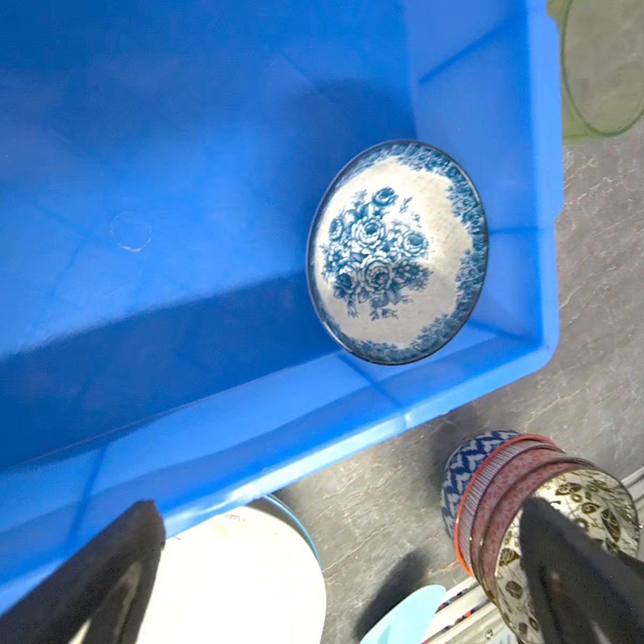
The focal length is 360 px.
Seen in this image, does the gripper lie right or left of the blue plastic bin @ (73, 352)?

right

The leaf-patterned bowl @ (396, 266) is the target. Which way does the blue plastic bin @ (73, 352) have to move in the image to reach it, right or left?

right

